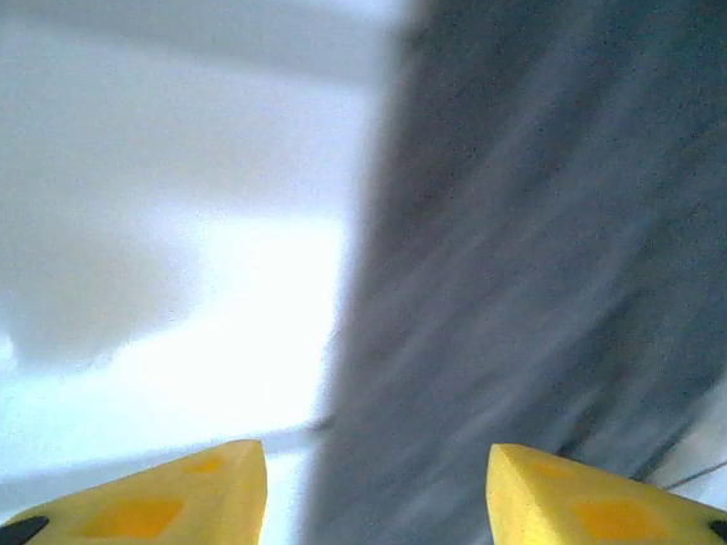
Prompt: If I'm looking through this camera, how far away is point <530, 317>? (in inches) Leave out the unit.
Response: 6.7

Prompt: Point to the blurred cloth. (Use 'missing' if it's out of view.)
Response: <563, 229>

